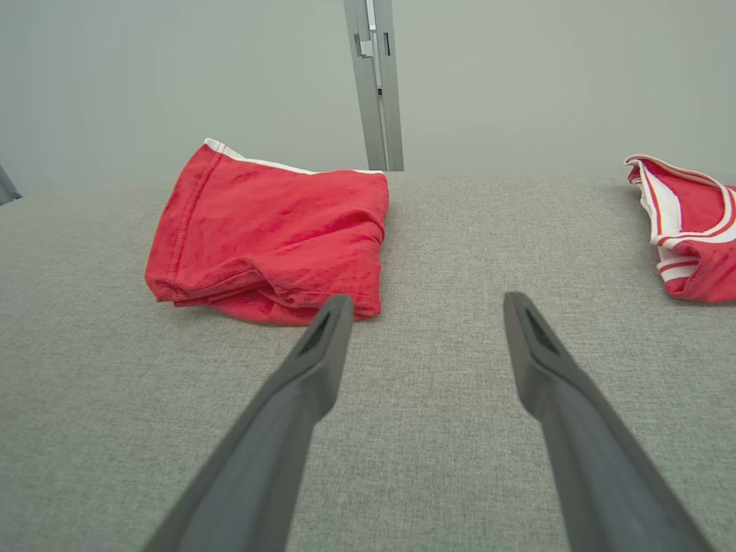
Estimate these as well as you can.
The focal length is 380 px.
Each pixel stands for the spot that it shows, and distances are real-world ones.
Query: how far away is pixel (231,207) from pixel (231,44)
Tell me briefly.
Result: Straight line: 59.3 centimeters.
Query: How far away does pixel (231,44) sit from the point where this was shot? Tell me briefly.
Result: Looks like 72.7 centimeters.
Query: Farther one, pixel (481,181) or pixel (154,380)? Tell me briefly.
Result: I think pixel (481,181).
